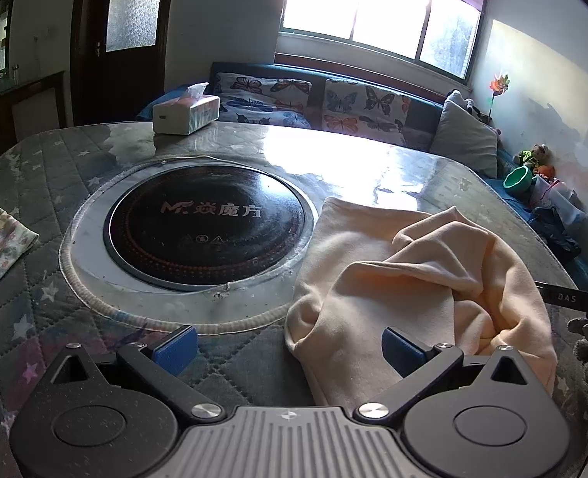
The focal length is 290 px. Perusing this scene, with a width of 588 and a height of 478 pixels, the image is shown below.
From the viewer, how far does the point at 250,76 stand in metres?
1.60

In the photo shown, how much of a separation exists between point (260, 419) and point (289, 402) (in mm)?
114

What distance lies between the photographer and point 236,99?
156.2 cm

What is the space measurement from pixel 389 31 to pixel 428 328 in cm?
299.1

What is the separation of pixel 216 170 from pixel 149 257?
18.4 cm

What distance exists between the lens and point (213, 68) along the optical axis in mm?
1607

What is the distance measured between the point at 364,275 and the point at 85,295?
0.23 metres

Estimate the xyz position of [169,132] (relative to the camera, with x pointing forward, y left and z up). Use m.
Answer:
(0.466, 0.226, 0.199)

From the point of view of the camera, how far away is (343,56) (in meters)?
2.18

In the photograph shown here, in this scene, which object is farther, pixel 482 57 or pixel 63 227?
pixel 482 57

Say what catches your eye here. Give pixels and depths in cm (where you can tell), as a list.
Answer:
- tissue box [186, 115]: 44.7 cm
- bright window [381, 21]
- round black induction hob [210, 226]: 28.3 cm
- table [76, 308]: 17.2 cm
- cream garment [416, 280]: 21.3 cm

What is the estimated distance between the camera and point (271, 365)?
6.80 inches

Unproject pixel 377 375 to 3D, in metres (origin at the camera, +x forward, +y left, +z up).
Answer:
(0.154, -0.050, -0.081)

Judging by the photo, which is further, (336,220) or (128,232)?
(336,220)

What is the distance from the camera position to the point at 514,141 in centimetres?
183.0

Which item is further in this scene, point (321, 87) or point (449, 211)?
point (321, 87)

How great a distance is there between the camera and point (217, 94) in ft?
5.16

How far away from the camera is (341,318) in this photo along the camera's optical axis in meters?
0.18
